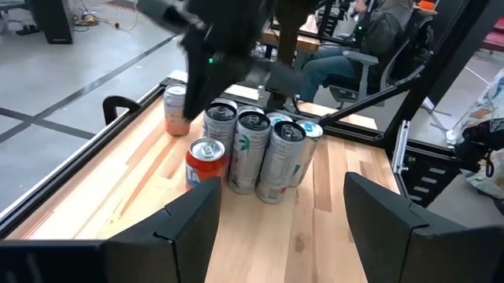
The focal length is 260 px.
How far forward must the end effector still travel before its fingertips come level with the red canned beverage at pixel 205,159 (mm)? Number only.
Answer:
253
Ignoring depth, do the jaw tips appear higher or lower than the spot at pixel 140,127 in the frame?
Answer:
lower
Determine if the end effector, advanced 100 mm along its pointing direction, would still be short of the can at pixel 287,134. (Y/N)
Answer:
Y
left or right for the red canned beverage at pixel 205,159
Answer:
left
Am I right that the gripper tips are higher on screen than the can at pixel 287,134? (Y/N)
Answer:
N
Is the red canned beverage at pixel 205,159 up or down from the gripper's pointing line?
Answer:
down
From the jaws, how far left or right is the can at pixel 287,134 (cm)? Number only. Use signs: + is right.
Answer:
4.4
